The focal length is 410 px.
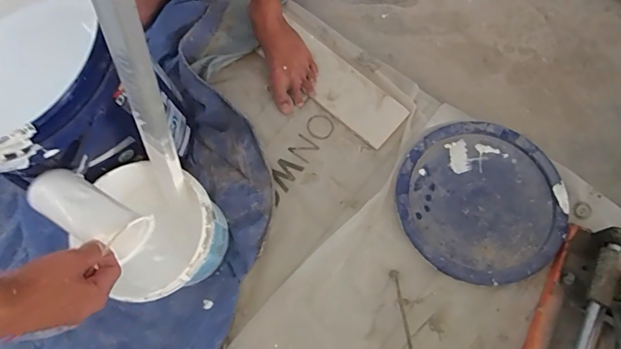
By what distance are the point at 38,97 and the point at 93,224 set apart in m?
0.362

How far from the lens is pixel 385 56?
0.919 meters

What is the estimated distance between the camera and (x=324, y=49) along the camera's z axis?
2.806 feet

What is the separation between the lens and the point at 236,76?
33.85 inches

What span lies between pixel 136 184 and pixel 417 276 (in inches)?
19.73

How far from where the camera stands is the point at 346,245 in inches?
30.21

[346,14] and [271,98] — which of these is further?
[346,14]

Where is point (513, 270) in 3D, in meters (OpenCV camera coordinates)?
(0.356, 0.167, 0.708)

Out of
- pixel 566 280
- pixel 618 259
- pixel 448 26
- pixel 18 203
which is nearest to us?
pixel 618 259

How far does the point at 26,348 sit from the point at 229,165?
0.475m

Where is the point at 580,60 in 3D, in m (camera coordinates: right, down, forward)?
(0.595, -0.251, 0.875)

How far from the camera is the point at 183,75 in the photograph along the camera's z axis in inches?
30.89

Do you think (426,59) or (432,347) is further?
(426,59)

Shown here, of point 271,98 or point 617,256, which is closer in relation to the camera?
point 617,256

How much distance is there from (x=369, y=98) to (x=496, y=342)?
1.654 ft

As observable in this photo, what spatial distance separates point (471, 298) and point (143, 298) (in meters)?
0.533

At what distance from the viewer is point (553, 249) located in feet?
2.343

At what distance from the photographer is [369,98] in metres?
0.824

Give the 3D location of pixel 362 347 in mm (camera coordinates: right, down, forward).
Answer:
(91, 302, 719)

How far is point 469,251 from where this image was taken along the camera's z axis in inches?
28.59

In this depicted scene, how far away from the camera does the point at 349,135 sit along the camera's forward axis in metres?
0.815

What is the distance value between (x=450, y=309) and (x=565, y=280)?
0.650 feet

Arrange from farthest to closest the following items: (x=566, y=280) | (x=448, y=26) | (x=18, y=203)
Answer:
(x=448, y=26)
(x=18, y=203)
(x=566, y=280)
